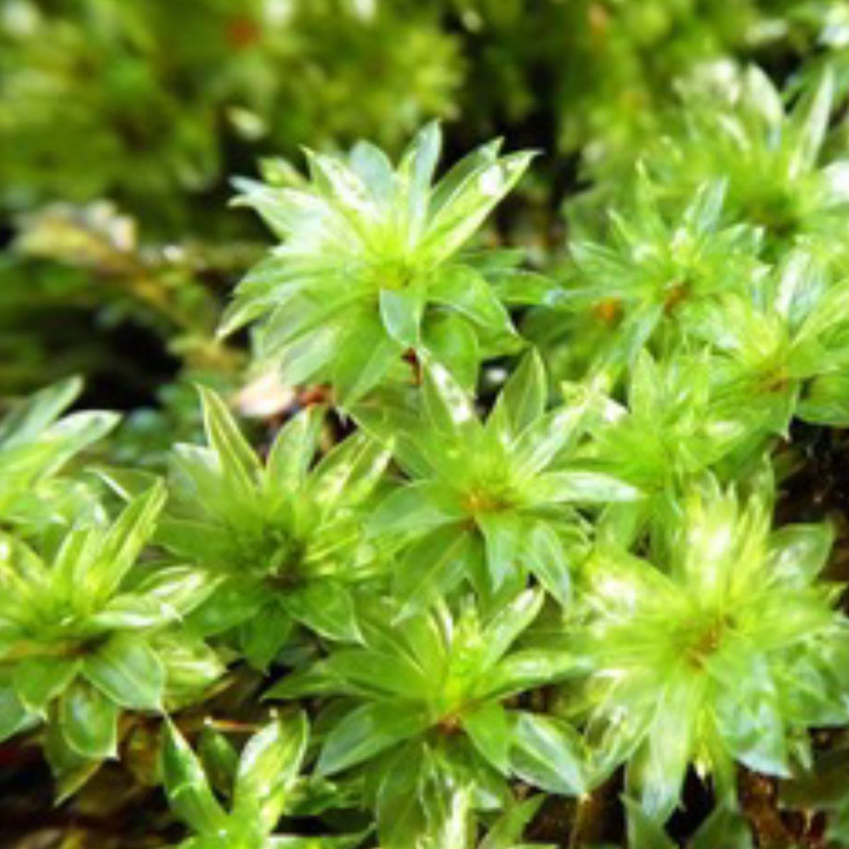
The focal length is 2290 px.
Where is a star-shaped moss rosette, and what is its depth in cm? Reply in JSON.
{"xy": [444, 704], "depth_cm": 9.7}
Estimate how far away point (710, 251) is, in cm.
10.5
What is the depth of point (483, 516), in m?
0.098
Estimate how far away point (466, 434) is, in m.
0.099
